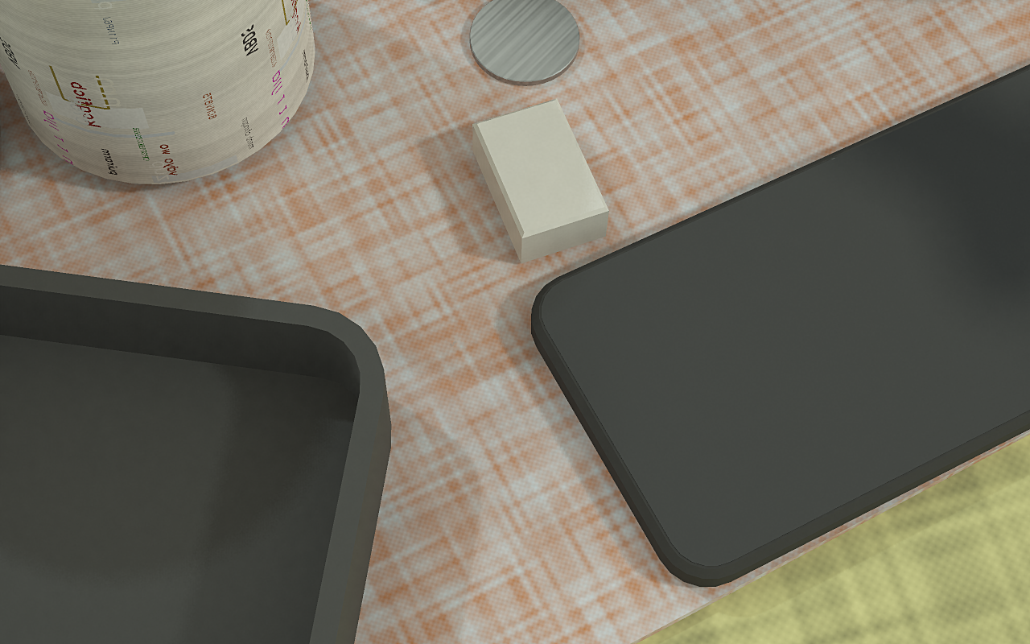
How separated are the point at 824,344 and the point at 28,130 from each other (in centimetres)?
18.0

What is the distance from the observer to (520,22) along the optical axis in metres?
0.376

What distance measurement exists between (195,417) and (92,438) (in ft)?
0.068

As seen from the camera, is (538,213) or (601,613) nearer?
(601,613)

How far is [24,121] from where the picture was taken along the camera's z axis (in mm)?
364

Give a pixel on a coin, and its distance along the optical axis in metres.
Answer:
(524, 40), 0.373 metres

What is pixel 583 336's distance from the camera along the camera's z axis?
0.332 metres

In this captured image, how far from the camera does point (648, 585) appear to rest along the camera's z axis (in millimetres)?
317

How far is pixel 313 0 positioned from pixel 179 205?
61 millimetres

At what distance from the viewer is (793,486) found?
1.044ft

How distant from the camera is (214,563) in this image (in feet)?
1.033

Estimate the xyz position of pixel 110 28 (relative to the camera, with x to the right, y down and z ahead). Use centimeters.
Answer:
(-7.5, -5.4, 30.2)

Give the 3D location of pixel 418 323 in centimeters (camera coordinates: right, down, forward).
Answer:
(-2.0, 0.0, 34.2)

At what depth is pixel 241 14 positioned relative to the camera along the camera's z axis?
0.315 metres

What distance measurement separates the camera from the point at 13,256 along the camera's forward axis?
348mm

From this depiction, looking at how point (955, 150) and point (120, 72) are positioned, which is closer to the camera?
point (120, 72)

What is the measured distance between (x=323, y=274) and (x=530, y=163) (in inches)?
1.96

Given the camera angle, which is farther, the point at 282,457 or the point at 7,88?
the point at 7,88
